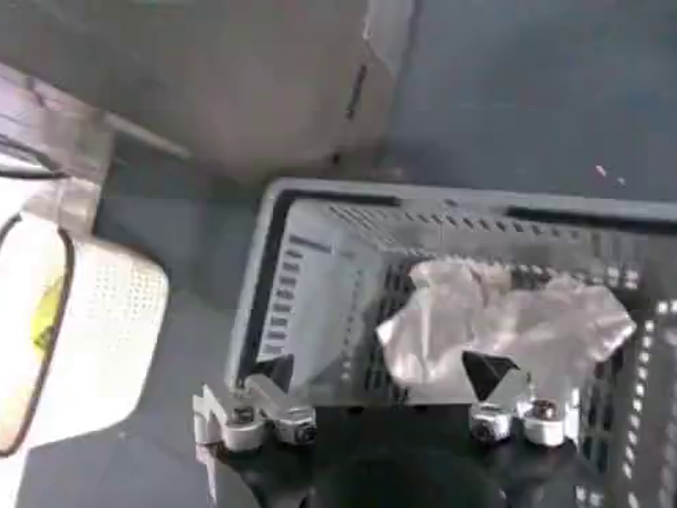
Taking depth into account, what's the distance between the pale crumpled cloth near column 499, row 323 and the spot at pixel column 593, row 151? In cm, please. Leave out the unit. 23.9
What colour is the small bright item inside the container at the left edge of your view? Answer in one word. Yellow
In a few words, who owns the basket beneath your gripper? I can't tell from a photo.
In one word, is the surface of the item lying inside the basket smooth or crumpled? Crumpled
